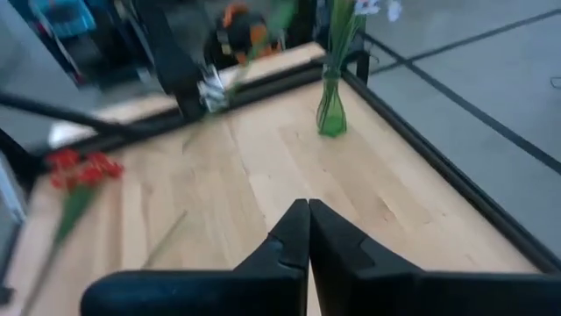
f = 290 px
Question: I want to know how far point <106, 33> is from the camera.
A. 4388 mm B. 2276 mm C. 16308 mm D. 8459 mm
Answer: B

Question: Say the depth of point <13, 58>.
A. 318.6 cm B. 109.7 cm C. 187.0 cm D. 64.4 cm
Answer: A

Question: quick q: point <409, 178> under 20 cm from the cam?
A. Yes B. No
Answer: B

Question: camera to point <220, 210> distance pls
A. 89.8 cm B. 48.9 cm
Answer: B

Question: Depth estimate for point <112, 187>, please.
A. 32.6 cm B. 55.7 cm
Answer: B

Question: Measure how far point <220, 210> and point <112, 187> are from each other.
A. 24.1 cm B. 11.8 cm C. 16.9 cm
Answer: A

